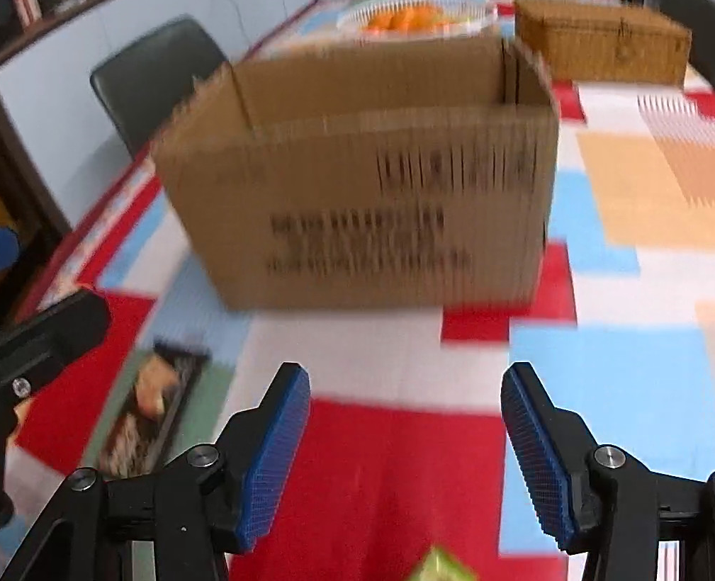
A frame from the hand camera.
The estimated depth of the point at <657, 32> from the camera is 0.422 m.
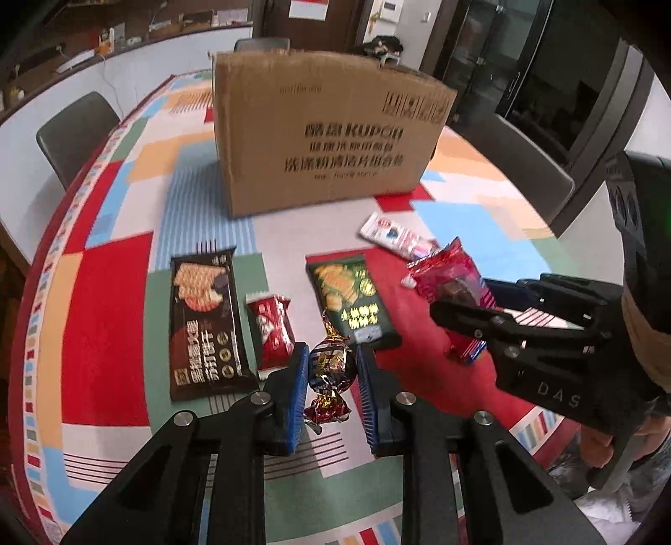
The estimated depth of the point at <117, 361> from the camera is 0.144 m.
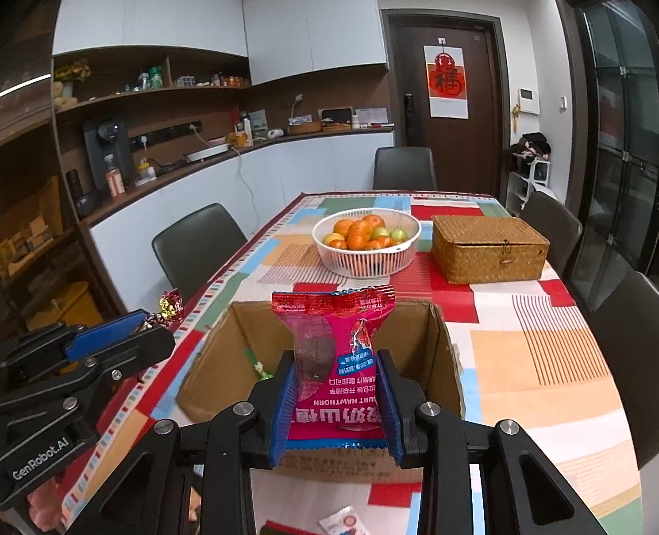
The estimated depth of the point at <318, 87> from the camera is 1.893 m.
